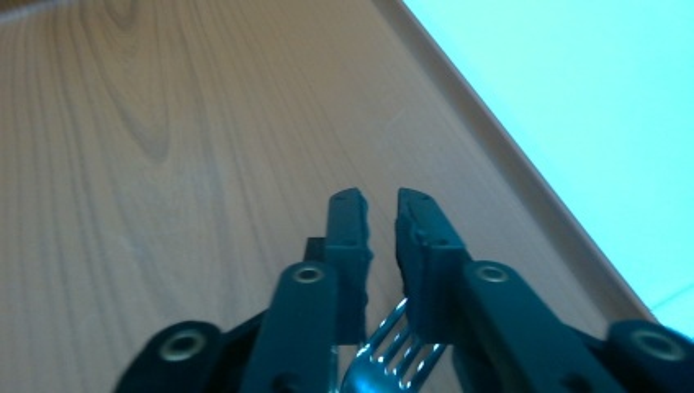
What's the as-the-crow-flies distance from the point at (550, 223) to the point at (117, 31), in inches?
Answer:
It's about 10.1 inches.
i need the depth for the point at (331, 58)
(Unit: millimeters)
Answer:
198 millimeters from the camera.
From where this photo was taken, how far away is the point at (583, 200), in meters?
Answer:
0.159 meters, roughly.
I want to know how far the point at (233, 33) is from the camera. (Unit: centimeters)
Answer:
Depth: 20.8 centimeters.
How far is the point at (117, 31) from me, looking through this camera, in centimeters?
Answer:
Looks like 21.2 centimeters.
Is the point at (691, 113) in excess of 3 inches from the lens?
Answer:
Yes.
